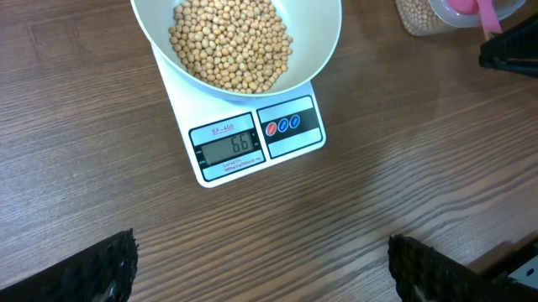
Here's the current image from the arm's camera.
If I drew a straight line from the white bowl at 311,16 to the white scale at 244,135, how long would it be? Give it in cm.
13.6 cm
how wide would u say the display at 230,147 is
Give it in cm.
Probably around 2.2 cm.
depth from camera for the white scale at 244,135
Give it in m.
Around 0.286 m.
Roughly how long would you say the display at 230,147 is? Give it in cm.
Estimated 5.1 cm.
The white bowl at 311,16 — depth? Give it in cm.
Depth: 26.8 cm.
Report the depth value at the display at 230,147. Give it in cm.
Around 28.2 cm.
